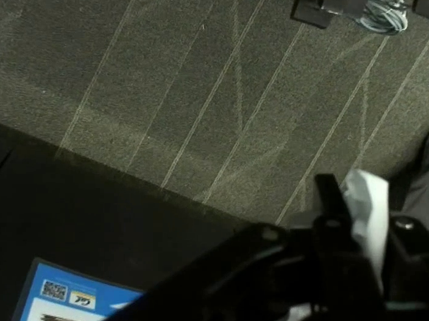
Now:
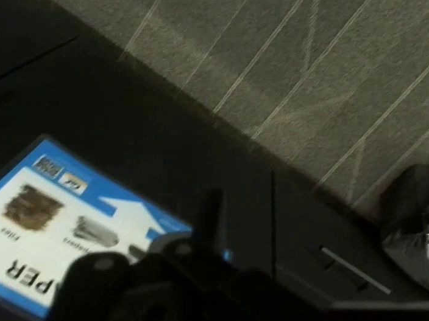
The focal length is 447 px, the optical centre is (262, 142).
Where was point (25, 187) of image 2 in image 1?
[44, 318]
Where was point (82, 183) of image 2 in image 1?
[90, 297]
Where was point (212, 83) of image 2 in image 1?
[155, 160]
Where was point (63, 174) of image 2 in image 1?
[70, 293]
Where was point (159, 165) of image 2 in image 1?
[143, 256]
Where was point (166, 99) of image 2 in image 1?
[118, 188]
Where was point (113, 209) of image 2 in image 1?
hidden
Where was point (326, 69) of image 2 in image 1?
[259, 126]
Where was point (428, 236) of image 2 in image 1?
hidden
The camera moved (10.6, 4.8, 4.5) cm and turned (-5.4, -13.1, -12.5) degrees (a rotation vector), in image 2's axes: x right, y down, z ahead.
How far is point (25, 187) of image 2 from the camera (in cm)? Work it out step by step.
Same point in image 1: (44, 318)
Lens distortion: small
Without the rotation = (44, 318) rotated by (5.4, 13.1, 12.5) degrees = (139, 224)
Parallax in x = 139 - 25 = 114 px
Pixels from centre = 139 - 262 = -123 px
Depth = (focal length × move right - pixels from centre × move ahead) / parallax = (447 × 10.6 - (-123) × 4.5) / 114 = (4738.2 - (-553.5)) / 114 = 5291.7 / 114 = 46.4 cm
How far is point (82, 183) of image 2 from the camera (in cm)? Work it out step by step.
Same point in image 1: (90, 297)
Lens distortion: small
Without the rotation = (90, 297) rotated by (5.4, 13.1, 12.5) degrees = (180, 217)
Parallax in x = 180 - 82 = 98 px
Pixels from centre = 180 - 262 = -82 px
Depth = (focal length × move right - pixels from centre × move ahead) / parallax = (447 × 10.6 - (-82) × 4.5) / 98 = (4738.2 - (-369)) / 98 = 5107.2 / 98 = 52.1 cm
